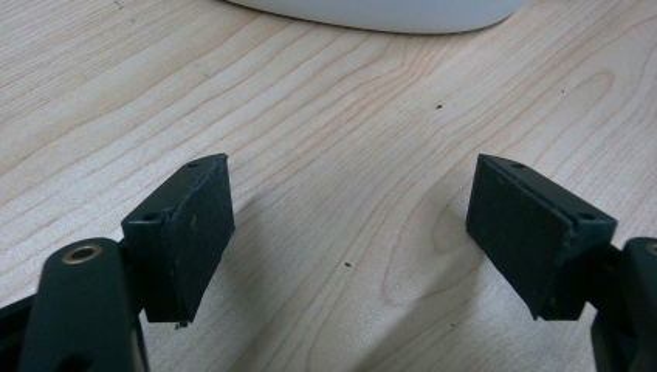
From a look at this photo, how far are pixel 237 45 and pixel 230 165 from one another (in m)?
0.06

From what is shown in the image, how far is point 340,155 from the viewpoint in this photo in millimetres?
117

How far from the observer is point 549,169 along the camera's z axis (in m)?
0.12

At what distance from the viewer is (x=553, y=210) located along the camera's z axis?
0.07 meters

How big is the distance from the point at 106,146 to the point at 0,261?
0.148 ft

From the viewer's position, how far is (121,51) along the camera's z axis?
13.6 cm

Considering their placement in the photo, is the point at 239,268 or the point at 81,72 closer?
the point at 239,268

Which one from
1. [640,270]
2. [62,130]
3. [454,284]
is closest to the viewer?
[640,270]

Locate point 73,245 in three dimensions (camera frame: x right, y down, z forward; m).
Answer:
(-0.048, 0.011, 0.063)

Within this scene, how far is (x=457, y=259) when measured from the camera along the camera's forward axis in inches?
4.01

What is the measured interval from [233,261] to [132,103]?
7.4cm

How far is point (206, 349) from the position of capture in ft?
0.30

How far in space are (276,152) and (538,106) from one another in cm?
10.0

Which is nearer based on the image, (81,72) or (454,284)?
(454,284)

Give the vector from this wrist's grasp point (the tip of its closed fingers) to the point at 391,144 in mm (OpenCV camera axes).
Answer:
(12, -17, 8)

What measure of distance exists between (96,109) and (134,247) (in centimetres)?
8.8

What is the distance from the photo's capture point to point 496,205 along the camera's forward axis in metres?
0.08

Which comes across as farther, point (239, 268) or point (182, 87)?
point (182, 87)

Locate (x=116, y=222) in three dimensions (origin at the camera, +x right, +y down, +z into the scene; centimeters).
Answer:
(-6.7, 1.1, 10.6)

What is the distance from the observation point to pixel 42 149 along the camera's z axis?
116 millimetres

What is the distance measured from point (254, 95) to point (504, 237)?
97 millimetres

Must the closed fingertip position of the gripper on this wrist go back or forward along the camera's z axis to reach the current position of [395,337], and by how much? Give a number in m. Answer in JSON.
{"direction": "back", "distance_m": 0.019}

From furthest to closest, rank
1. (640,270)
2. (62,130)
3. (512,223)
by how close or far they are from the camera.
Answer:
(62,130) > (512,223) > (640,270)

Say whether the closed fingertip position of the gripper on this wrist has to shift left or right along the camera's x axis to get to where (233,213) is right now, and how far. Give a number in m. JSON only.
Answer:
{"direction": "left", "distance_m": 0.039}

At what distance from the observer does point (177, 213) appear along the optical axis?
6.6 cm

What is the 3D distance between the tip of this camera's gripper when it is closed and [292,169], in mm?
24

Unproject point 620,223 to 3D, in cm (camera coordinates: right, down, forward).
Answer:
(9.4, 1.2, 10.7)
